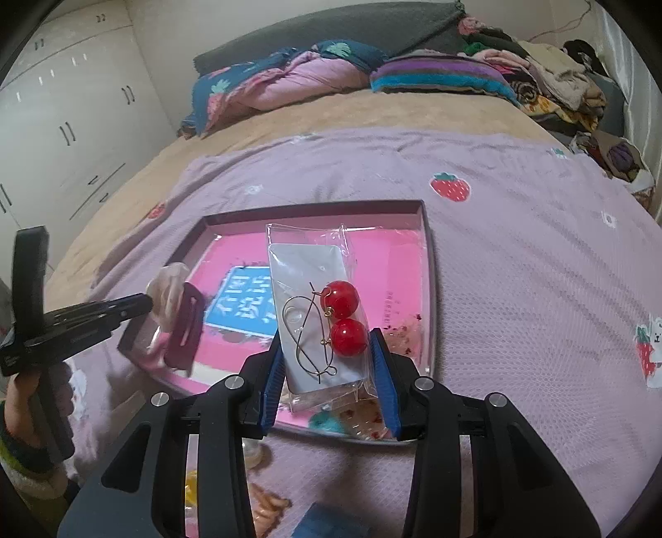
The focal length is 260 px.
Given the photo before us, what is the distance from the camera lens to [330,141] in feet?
1.571

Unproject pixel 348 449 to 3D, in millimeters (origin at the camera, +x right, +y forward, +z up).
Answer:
(13, 143, -122)

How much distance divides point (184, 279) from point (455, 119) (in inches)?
26.87

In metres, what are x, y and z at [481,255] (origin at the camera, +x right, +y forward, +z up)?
(0.153, 0.221, 0.017)

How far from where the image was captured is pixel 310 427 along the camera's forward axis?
159mm

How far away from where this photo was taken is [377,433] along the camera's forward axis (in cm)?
12.2

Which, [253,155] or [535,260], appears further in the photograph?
[253,155]

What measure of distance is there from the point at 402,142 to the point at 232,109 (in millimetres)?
994

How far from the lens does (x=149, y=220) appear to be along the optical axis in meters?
0.426

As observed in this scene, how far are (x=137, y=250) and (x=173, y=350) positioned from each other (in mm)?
285

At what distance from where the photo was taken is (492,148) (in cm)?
36.3

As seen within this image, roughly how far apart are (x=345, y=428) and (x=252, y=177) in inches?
17.48

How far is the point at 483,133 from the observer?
42.8 cm

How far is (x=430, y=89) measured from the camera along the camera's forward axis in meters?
0.754

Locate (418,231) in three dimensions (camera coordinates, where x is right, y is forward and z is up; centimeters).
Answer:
(9.9, 26.4, 4.5)

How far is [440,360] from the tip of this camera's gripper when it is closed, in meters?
0.098

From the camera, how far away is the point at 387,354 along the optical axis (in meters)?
0.095

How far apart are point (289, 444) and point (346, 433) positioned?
56 mm

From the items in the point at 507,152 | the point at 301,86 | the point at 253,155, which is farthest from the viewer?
the point at 301,86

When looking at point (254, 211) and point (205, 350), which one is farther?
point (254, 211)

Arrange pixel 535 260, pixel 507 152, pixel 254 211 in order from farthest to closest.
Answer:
pixel 507 152, pixel 254 211, pixel 535 260

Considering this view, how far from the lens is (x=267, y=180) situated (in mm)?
419

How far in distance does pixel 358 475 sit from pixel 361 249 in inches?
8.38

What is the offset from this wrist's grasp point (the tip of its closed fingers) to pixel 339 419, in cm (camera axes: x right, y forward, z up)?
(0.6, 0.6, -5.3)

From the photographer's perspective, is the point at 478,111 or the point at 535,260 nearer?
the point at 535,260

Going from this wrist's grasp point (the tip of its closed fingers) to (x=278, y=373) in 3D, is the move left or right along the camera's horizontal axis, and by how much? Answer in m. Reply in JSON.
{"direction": "left", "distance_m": 0.021}

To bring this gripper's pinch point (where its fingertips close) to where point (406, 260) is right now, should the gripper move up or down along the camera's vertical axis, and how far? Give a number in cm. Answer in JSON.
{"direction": "up", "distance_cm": 4.8}
